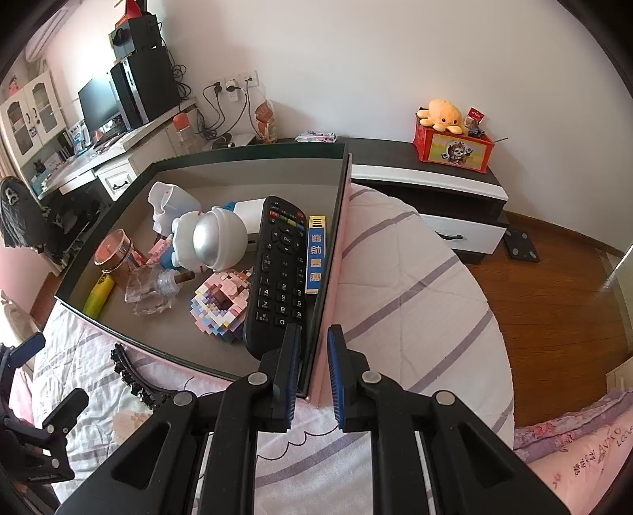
Quick one: depth of the surface at (151, 352)? Report lengths in inches. Answer in JSON.
=> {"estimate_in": 4.7}
Camera distance of the surface at (183, 149)? Report lengths in inches. Answer in JSON.
=> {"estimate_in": 37.3}
The surface at (285, 386) vs the surface at (296, 109): is the first one farther from the camera? Answer in JSON.
=> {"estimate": false}
What's the depth of the surface at (304, 78) in this frame? Report lengths in inches. Answer in JSON.
=> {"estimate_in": 33.4}
Distance from camera to the surface at (288, 116): does it exceed 30 in? Answer in JSON.
=> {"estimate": true}
